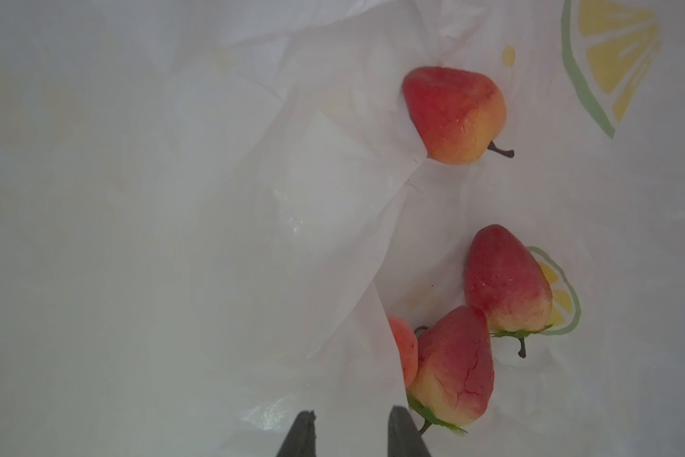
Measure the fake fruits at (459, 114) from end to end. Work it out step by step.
Real span ~ 6.3 cm
Endpoints: (444, 67), (474, 161)
Span in pixels = sqrt((474 - 444)**2 + (161 - 67)**2) = 99 px
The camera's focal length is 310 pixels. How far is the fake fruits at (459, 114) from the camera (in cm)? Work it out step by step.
Distance from the camera = focal length * real span / span in pixels = 310 * 6.3 / 99 = 19.7 cm
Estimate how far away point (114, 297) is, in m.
0.15
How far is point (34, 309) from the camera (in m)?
0.14
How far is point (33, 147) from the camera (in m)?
0.14
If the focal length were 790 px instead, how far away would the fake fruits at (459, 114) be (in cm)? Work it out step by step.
Distance from the camera = focal length * real span / span in pixels = 790 * 6.3 / 99 = 50.3 cm
